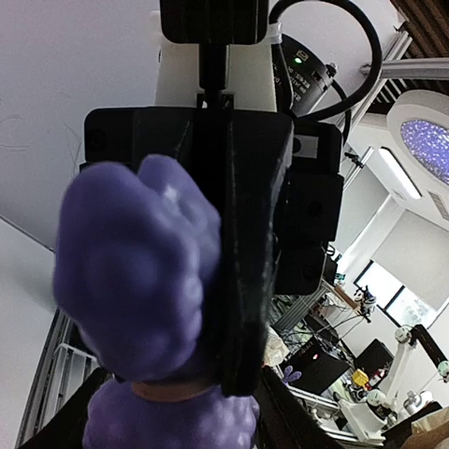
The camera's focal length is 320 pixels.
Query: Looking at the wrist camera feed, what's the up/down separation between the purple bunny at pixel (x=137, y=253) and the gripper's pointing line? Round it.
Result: up: 6cm
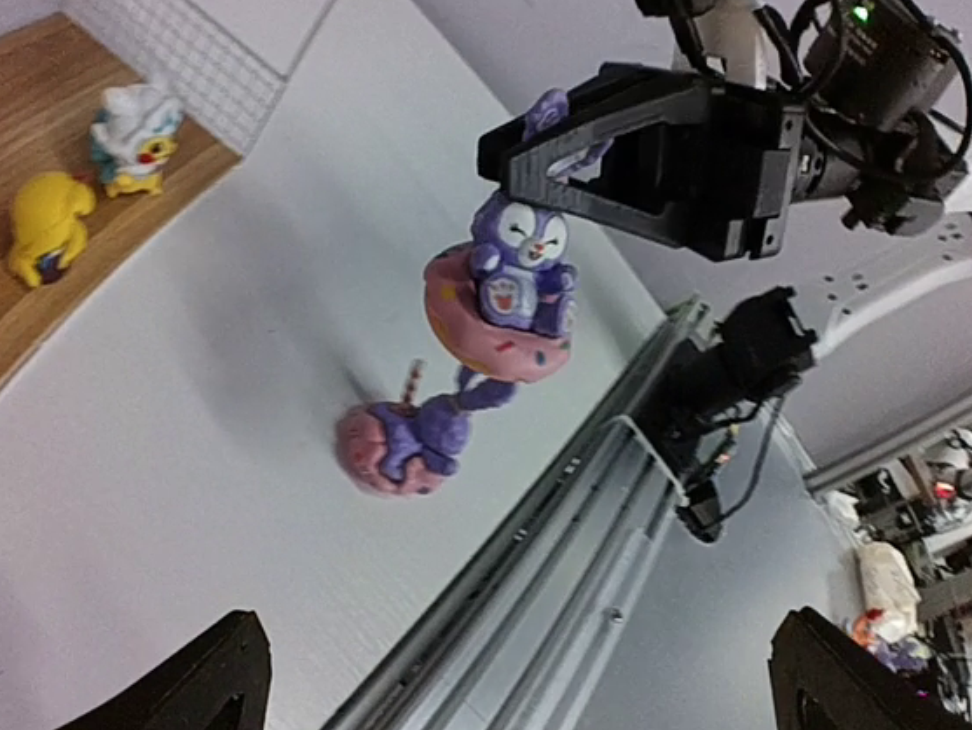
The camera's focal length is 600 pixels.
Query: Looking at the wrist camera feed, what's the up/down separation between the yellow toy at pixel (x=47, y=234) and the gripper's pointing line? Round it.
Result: up: 5cm
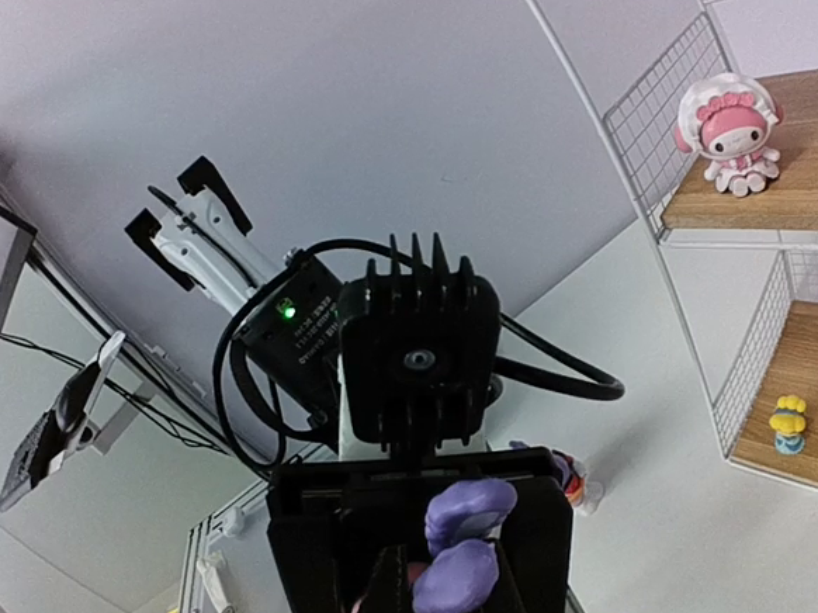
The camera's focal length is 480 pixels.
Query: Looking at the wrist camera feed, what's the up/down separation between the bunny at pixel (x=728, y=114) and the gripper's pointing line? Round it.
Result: up: 9cm
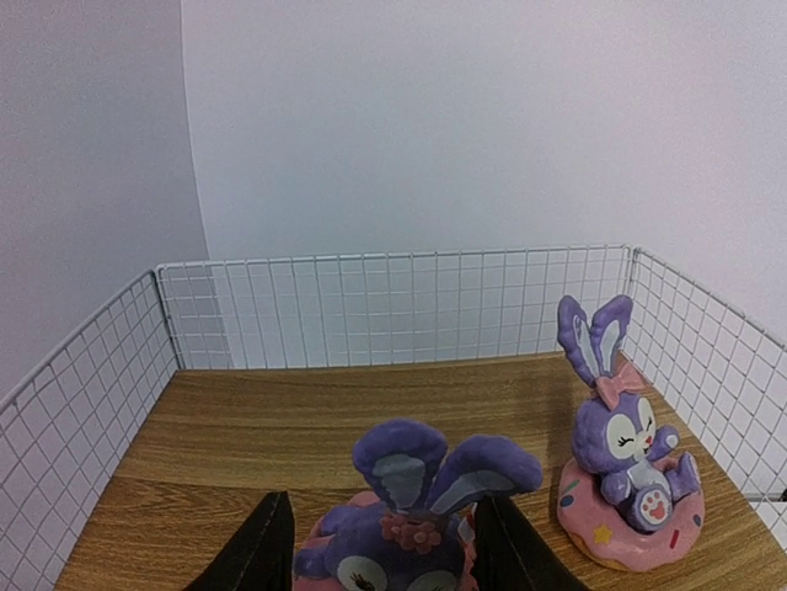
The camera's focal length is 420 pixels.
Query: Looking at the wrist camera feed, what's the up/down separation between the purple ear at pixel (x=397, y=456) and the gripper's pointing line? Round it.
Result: up: 3cm
